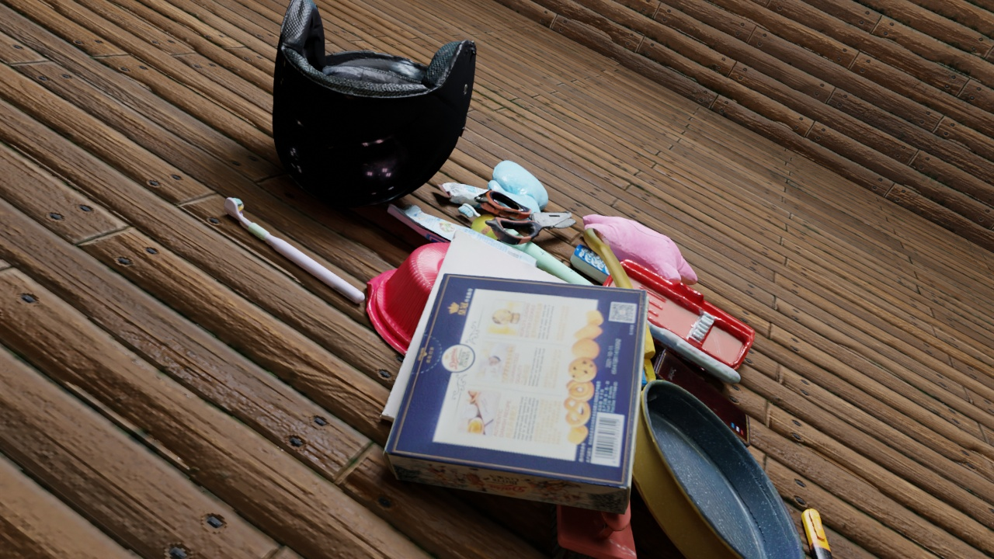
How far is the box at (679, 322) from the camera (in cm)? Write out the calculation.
Endpoints: (620, 264), (750, 348)
Actual span: about 19.6 cm
Span in pixels = sqrt((750 - 620)^2 + (348 - 264)^2) = 155 px
Focal length: about 710 px
Distance from the camera = focal length * actual span / span in pixels = 710 * 19.6 / 155 = 89.8 cm
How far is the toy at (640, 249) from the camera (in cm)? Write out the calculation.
Endpoints: (584, 227), (695, 273)
Actual span: about 17.9 cm
Span in pixels = sqrt((695 - 584)^2 + (273 - 227)^2) = 120 px
Distance from the camera = focal length * actual span / span in pixels = 710 * 17.9 / 120 = 105.9 cm
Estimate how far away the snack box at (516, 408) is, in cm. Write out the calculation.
Endpoints: (396, 379), (638, 403)
Actual span: about 19.5 cm
Span in pixels = sqrt((638 - 396)^2 + (403 - 379)^2) = 243 px
Distance from the camera = focal length * actual span / span in pixels = 710 * 19.5 / 243 = 57.0 cm
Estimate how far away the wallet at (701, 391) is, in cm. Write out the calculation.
Endpoints: (656, 357), (750, 431)
Actual span: about 13.2 cm
Span in pixels = sqrt((750 - 656)^2 + (431 - 357)^2) = 120 px
Distance from the camera = focal length * actual span / span in pixels = 710 * 13.2 / 120 = 78.1 cm
